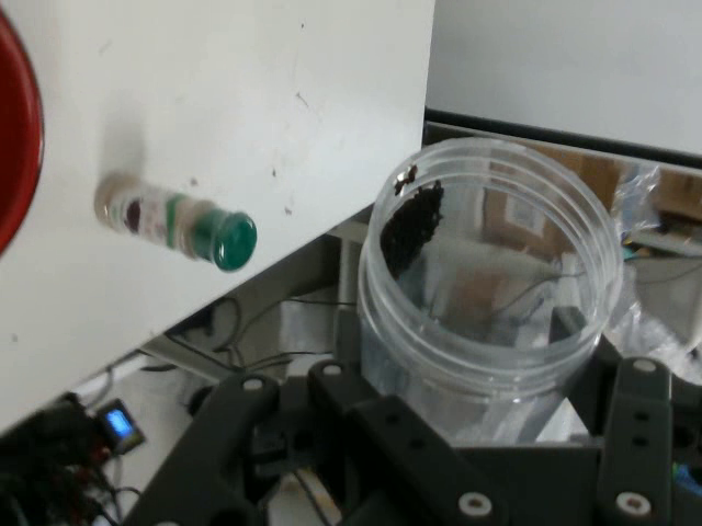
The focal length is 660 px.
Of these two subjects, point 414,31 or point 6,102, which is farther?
point 414,31

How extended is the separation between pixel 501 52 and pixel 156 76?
29.77 inches

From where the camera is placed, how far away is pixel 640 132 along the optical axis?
3.356 feet

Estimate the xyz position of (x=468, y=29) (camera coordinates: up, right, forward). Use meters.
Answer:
(0.375, 0.188, 1.072)

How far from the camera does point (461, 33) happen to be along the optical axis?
1.082 meters

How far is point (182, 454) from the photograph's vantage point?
0.384 feet

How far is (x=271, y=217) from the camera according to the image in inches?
23.30

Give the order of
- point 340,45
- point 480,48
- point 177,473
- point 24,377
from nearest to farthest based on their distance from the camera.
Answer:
point 177,473 < point 24,377 < point 340,45 < point 480,48

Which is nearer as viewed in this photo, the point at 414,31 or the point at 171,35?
the point at 171,35

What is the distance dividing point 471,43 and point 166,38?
745 millimetres

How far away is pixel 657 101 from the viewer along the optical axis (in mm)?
995

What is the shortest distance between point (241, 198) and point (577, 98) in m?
0.696

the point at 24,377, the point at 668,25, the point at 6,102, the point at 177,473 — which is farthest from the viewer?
the point at 668,25

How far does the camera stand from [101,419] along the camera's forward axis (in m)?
0.812

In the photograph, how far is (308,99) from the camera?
0.595 m

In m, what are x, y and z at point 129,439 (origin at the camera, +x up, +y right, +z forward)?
(-0.219, -0.272, 0.820)

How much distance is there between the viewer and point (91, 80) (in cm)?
40.0

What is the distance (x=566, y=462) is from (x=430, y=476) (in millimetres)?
29

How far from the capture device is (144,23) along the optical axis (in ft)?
1.386

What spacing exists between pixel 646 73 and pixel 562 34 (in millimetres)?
137

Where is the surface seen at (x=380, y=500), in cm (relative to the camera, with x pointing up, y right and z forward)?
(-3.8, 0.5, 10.8)

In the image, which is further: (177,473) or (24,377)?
(24,377)

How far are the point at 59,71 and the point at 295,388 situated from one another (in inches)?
12.16
